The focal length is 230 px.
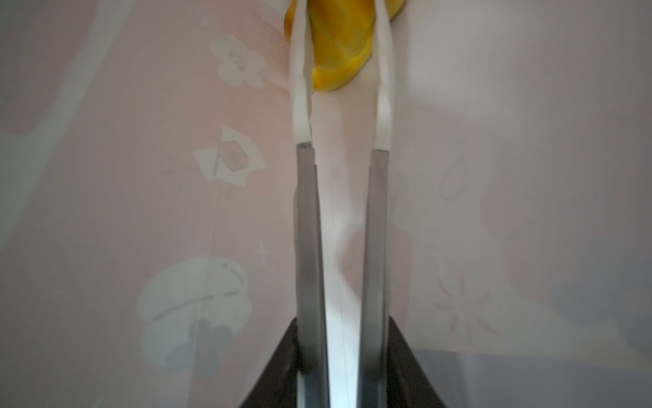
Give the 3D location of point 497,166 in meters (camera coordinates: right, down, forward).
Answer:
(0.084, -0.015, 0.123)

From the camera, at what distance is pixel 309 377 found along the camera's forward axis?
0.251 ft

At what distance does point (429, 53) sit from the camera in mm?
142

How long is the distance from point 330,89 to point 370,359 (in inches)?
6.26

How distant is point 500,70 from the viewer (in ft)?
0.40

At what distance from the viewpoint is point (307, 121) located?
99mm

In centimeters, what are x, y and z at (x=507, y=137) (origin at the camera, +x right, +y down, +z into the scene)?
(8.7, -2.9, 12.0)

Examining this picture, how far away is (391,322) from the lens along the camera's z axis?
3.41 inches

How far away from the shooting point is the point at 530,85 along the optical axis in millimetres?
115

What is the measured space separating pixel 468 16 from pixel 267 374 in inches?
7.20

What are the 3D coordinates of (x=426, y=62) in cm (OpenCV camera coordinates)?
(5.3, -7.9, 14.3)

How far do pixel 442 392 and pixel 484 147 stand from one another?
13.7cm

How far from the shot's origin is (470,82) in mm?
129

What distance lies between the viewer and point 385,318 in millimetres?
78

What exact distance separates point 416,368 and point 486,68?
0.14 meters

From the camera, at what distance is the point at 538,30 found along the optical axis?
114 mm

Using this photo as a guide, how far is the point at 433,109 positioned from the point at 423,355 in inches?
5.65
